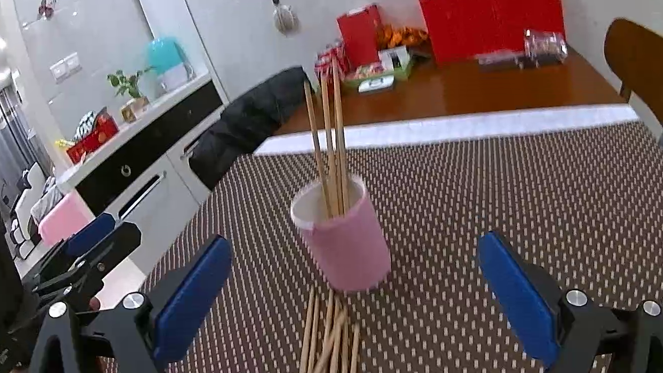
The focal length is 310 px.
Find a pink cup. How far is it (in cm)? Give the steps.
Position in the image: (349, 246)
Edges: (308, 248), (378, 220)
Apparent span = sqrt((378 - 308)^2 + (248 - 220)^2) = 75 px
Actual span ≈ 7.4 cm
Depth = focal length * actual span / apparent span = 310 * 7.4 / 75 = 30.6 cm
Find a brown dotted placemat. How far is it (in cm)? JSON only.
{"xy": [596, 205], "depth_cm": 28.5}
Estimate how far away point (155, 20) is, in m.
1.31
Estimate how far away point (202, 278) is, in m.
0.09
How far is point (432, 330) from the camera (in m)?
0.25
